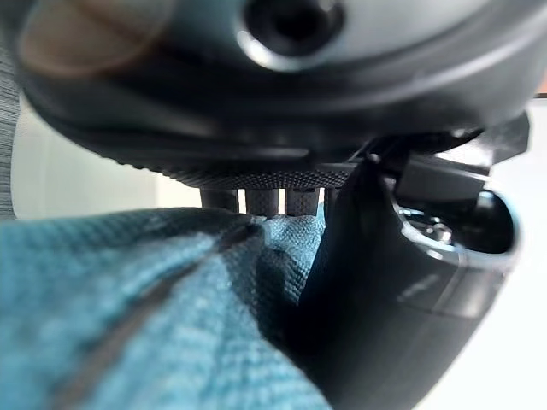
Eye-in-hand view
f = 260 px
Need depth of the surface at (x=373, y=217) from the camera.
6.5 centimeters from the camera.
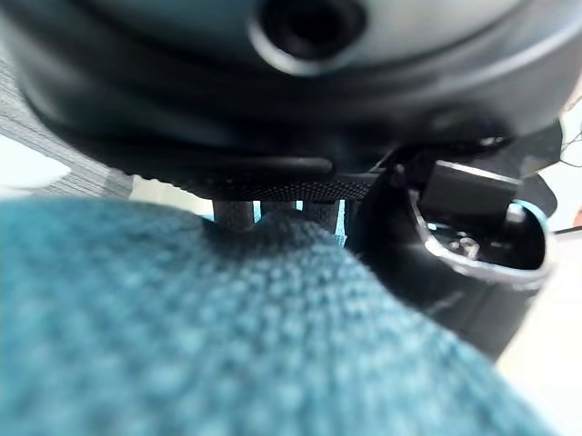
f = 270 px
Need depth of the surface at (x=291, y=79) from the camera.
4.8 centimeters from the camera.
